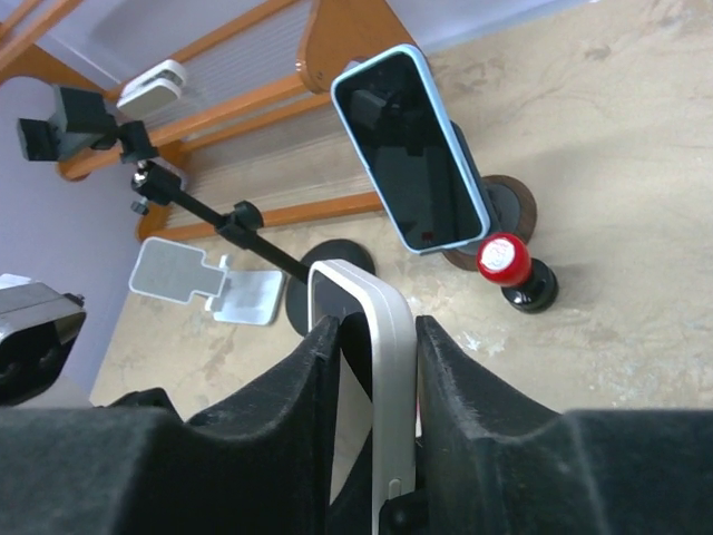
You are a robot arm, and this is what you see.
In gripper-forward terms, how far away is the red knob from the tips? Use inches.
5.1
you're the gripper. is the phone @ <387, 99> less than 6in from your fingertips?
no
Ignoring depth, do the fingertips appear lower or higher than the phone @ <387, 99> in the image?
lower
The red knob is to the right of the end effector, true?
yes
